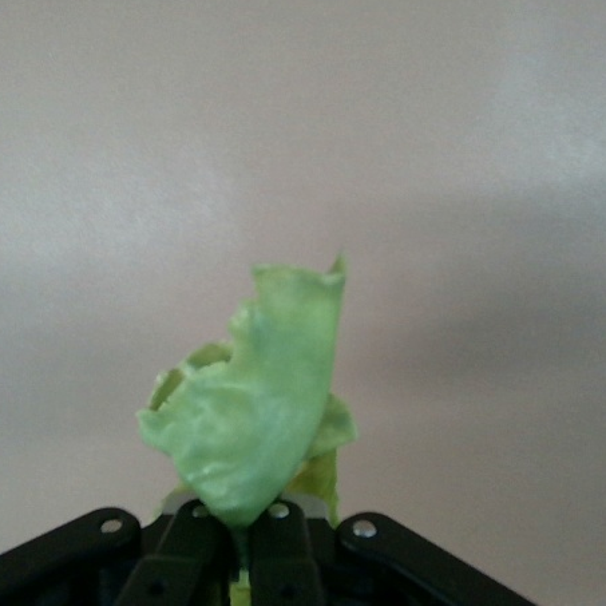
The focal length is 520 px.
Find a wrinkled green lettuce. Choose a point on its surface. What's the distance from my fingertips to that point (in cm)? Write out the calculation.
Where the fingertips would meet: at (252, 486), depth ≈ 16.4 cm
Wrinkled green lettuce: at (246, 415), depth ≈ 11.9 cm
Forward = object depth − fingertip depth = 11.9 − 16.4 = -4.5 cm
Right of the fingertips ≈ 0.2 cm
Down from the fingertips ≈ -3.4 cm
Distance = √(forward² + right² + down²) = √((-4.5)² + 0.2² + (-3.4)²) = 5.6 cm
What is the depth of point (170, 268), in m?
0.362
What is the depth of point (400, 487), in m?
0.379
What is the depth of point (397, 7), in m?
0.330
